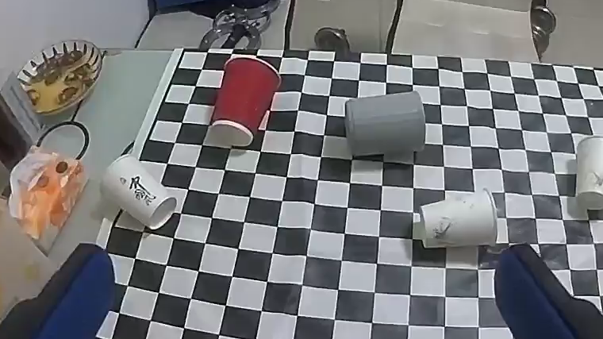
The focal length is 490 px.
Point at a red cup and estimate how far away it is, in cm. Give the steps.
Pixel: (245, 101)
Edge pixels: (232, 148), (256, 57)
Apparent size = sqrt((256 - 232)**2 + (148 - 57)**2) = 94 px
Real size ~ 13.8 cm
Depth = focal length * real size / apparent size = 490 * 13.8 / 94 = 71.9 cm
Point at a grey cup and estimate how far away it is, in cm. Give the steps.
Pixel: (384, 125)
Edge pixels: (345, 132), (424, 121)
Apparent size = sqrt((424 - 345)**2 + (132 - 121)**2) = 80 px
Real size ~ 10.8 cm
Depth = focal length * real size / apparent size = 490 * 10.8 / 80 = 66.2 cm
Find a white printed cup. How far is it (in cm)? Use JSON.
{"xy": [458, 220], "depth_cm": 55.9}
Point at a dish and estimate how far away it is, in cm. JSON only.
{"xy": [61, 77], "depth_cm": 81.9}
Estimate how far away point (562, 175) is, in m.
0.655
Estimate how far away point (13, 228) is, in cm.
50.7
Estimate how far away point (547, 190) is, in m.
0.640
